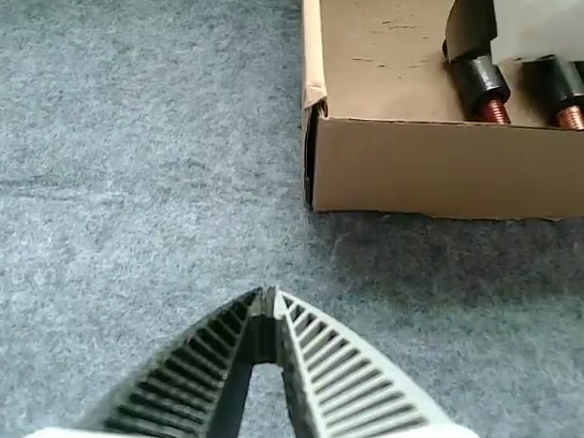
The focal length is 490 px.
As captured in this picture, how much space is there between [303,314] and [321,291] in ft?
0.192

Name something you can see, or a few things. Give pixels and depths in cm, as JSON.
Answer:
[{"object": "carpet", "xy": [111, 163], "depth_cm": 18.7}]

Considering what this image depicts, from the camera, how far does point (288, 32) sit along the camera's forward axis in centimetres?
21.8

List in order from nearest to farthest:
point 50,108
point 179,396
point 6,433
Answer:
1. point 179,396
2. point 6,433
3. point 50,108

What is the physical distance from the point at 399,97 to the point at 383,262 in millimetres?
73

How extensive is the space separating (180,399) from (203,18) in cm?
18.4

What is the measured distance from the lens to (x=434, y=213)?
0.180 m

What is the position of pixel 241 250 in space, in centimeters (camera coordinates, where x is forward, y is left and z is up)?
(17.3, 1.8, -1.1)

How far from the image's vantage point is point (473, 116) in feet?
0.661

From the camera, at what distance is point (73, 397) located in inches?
5.90

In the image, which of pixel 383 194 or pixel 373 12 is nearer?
pixel 383 194

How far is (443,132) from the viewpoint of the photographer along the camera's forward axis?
5.38 inches

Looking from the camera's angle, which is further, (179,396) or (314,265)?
(314,265)

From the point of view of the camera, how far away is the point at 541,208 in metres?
0.178

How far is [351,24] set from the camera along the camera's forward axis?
0.719 feet

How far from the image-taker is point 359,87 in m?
0.204

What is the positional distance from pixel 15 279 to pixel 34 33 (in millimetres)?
115

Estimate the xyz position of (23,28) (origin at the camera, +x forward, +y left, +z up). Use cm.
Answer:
(21.5, 11.9, 8.5)
